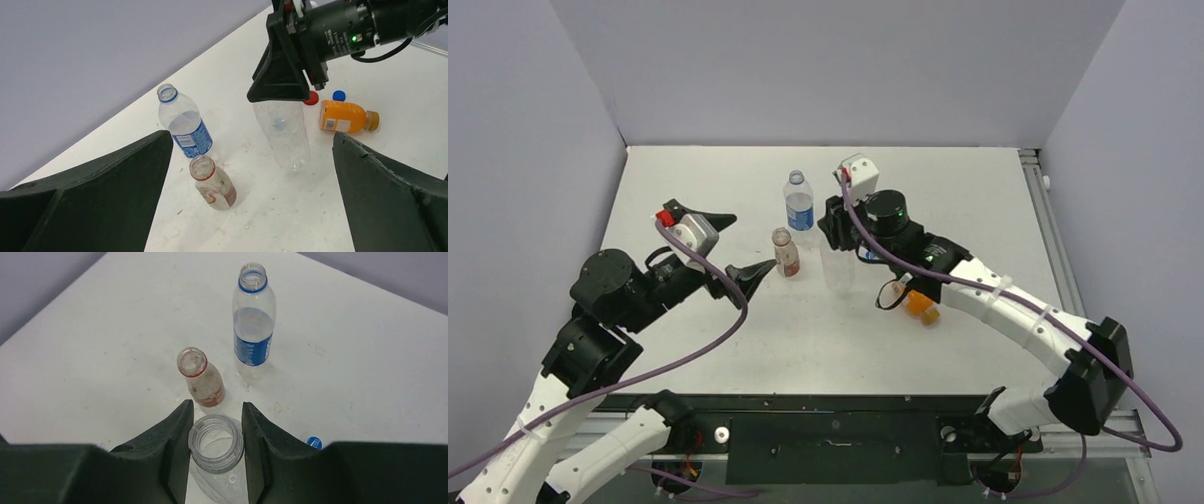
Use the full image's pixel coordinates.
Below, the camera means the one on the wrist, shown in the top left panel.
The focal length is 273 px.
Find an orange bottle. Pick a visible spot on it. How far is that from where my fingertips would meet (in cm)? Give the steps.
Where the fingertips would meet: at (251, 136), depth ≈ 14.9 cm
Orange bottle: at (344, 117), depth ≈ 55.5 cm
Ahead = object depth − fingertip depth = 55.5 − 14.9 = 40.6 cm
Right of the fingertips ≈ 17.7 cm
Down from the fingertips ≈ 0.8 cm
Distance = √(ahead² + right² + down²) = √(40.6² + 17.7² + 0.8²) = 44.3 cm
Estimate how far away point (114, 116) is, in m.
0.719
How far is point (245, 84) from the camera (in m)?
0.734
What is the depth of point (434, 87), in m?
0.645
